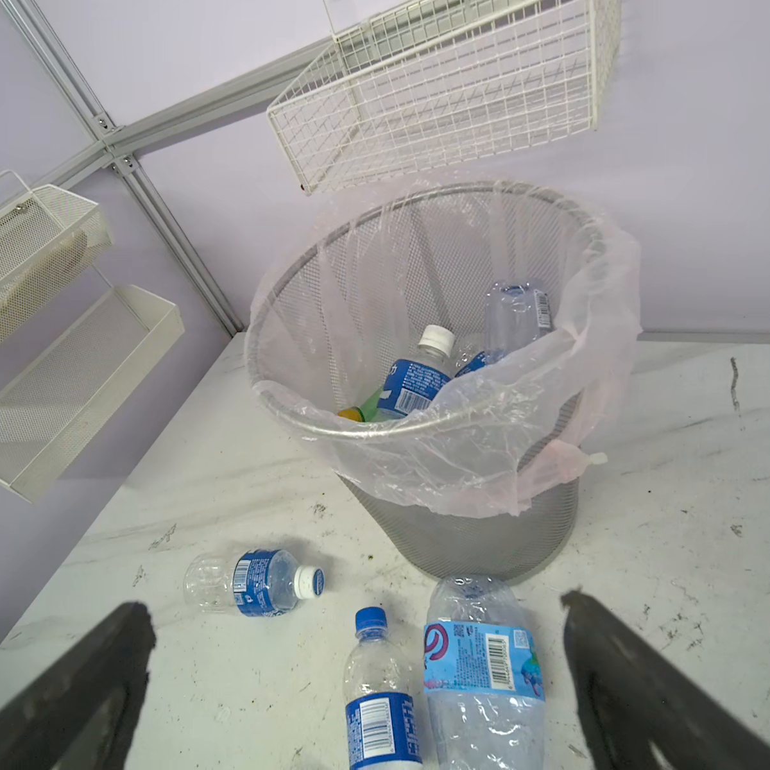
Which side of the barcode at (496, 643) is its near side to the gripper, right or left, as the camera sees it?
left
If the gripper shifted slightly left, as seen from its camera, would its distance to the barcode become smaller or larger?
larger
